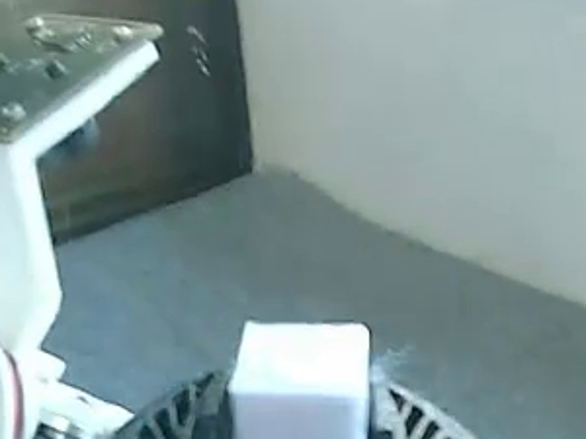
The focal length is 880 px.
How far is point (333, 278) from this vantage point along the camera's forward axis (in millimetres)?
646

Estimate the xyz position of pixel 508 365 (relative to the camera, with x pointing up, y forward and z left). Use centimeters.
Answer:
(-9.1, 54.0, -13.4)

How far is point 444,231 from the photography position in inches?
26.48

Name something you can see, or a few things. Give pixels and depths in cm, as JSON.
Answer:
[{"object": "eraser", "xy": [299, 434], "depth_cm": 11.9}]

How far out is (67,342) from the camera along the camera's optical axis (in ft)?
1.93

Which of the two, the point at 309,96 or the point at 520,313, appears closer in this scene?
the point at 520,313

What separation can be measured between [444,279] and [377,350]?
0.334 ft

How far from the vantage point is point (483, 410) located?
19.80 inches

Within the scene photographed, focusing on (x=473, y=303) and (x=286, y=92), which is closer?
(x=473, y=303)

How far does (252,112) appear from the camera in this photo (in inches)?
31.71

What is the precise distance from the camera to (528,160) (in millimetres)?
588

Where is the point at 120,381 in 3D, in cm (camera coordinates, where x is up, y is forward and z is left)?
(-9.9, 54.5, 10.5)

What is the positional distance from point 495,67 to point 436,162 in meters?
0.10

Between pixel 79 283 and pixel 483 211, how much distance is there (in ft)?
0.99

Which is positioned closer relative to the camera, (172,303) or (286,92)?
(172,303)

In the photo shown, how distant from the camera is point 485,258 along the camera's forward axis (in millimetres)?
650

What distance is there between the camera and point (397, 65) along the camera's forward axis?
0.65m

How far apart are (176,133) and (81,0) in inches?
5.47
